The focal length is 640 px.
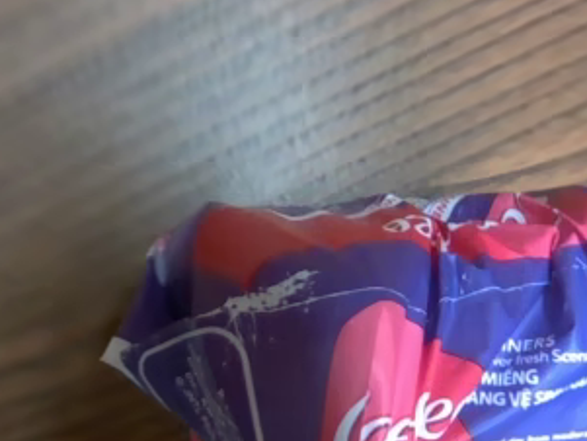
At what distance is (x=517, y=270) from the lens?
0.101 m

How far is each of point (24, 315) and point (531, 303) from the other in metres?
0.143

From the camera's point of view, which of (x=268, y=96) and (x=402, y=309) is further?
(x=268, y=96)

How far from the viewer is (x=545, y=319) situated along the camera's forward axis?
0.322ft

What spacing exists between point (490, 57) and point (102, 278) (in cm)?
13.9

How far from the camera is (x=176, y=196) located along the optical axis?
7.44 inches

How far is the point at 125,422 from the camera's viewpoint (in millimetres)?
186

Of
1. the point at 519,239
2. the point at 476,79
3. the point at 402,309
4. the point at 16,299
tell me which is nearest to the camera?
the point at 402,309

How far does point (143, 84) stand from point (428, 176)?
91 millimetres

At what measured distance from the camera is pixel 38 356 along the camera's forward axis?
0.182 metres

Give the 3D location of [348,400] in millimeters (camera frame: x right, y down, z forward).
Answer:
(7, 21, 74)

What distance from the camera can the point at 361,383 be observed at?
2.96 inches

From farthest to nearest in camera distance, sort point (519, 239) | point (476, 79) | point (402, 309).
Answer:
1. point (476, 79)
2. point (519, 239)
3. point (402, 309)

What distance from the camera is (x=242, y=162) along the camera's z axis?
7.58 inches

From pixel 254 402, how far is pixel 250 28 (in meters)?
0.142

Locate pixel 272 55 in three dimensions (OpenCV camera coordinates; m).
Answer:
(-0.006, -0.049, 0.194)

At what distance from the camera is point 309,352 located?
0.251ft

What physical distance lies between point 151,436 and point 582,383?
13.2 centimetres

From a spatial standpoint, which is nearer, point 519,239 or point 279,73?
point 519,239

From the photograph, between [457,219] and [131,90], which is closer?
[457,219]

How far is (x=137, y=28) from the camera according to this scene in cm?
18.8

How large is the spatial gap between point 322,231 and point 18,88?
0.401 ft

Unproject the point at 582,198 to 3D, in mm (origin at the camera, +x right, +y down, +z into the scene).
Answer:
(54, -4, 118)
